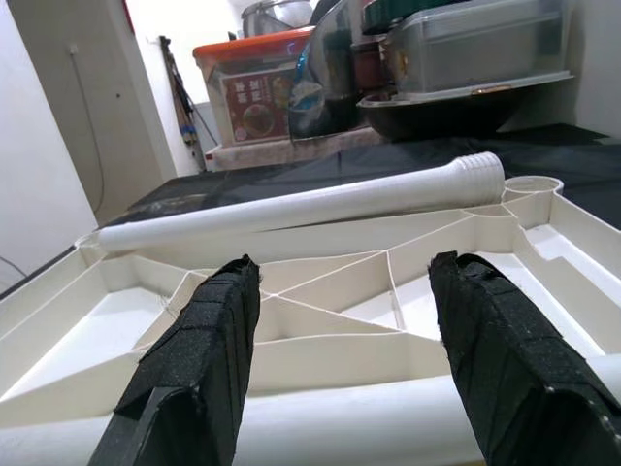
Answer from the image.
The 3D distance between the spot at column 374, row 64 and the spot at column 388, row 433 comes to 44.9 inches.
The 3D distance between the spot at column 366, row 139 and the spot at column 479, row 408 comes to 41.7 inches.
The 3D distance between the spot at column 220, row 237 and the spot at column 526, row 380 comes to 13.5 inches.
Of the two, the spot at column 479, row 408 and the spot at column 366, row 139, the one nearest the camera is the spot at column 479, row 408.
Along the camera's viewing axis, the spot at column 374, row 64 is 44.4 inches out.
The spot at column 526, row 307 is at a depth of 2.9 inches.
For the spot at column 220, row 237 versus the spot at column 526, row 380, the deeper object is the spot at column 220, row 237.
